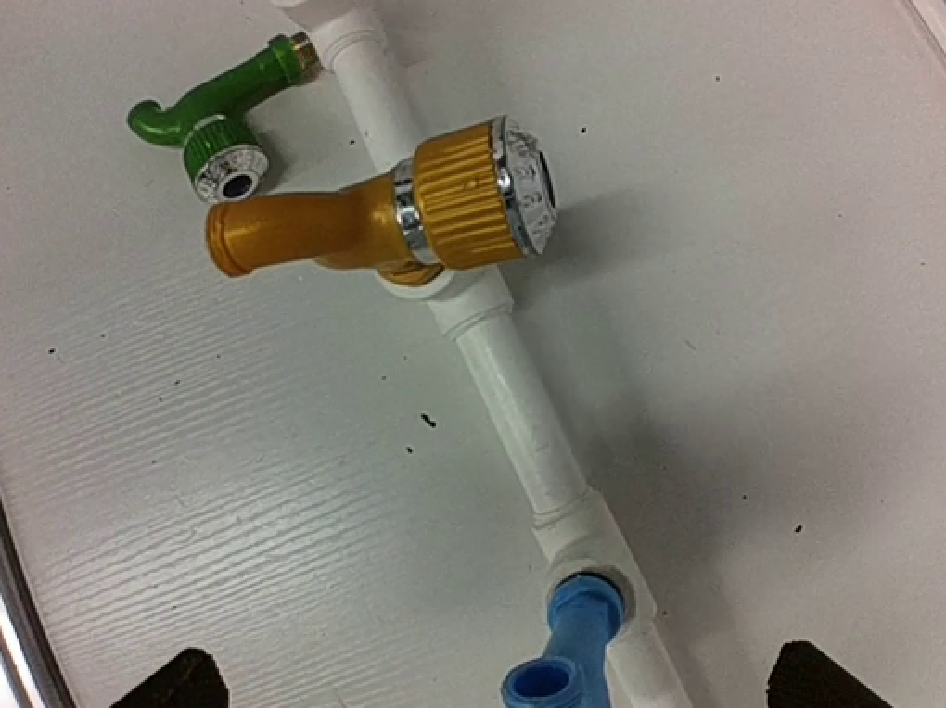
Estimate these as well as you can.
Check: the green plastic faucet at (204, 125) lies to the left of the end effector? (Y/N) Y
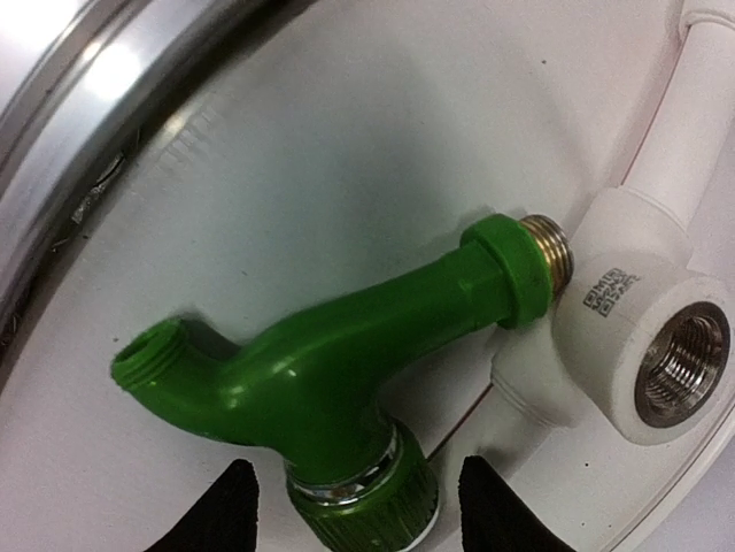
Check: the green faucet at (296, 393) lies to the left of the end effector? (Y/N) Y
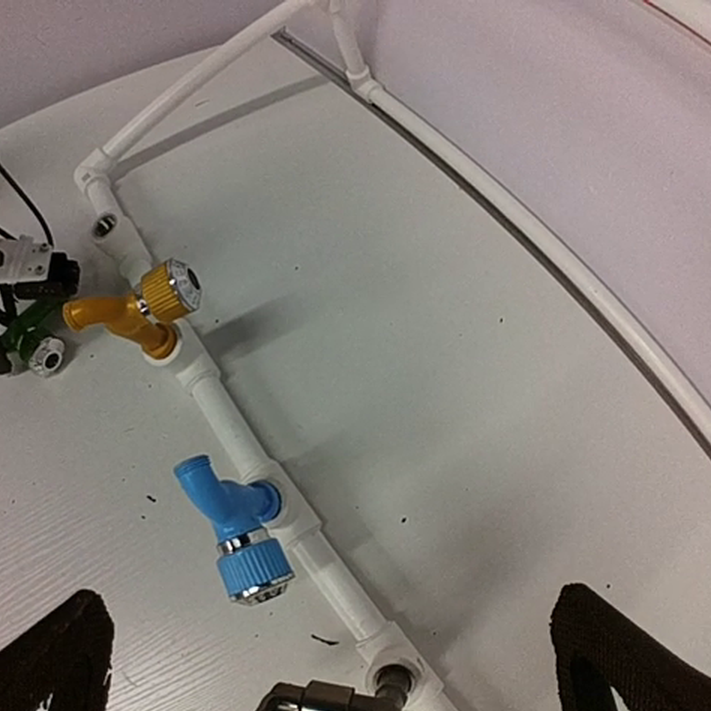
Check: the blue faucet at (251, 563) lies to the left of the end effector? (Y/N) Y
